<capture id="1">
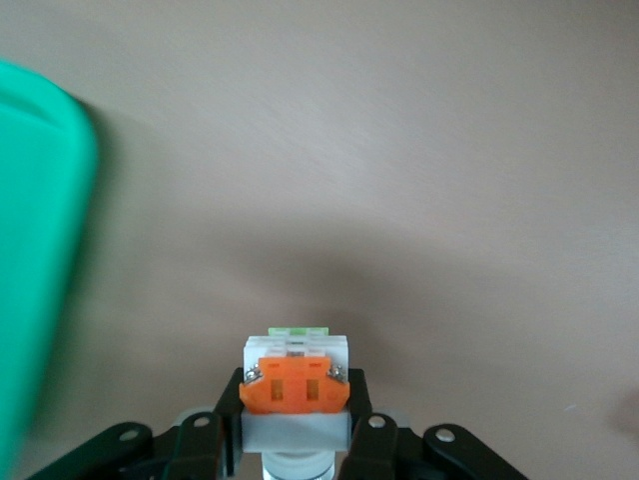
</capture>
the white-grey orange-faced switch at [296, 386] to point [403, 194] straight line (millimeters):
139
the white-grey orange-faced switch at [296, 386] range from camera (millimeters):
134
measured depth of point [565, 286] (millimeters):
237
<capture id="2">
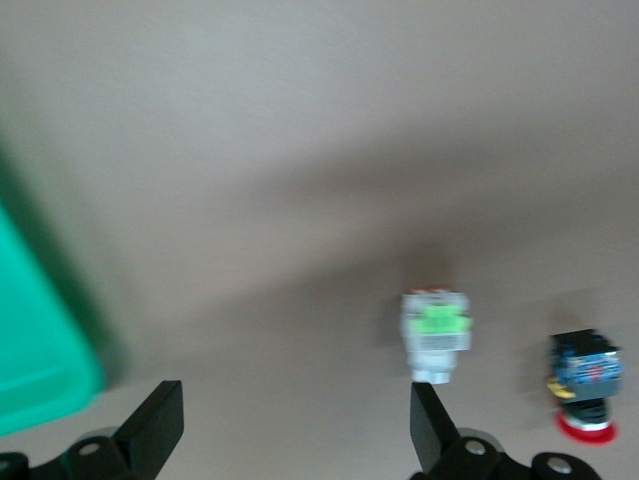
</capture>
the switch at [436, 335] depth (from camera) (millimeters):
258
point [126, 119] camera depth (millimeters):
242
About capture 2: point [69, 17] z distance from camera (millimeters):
224
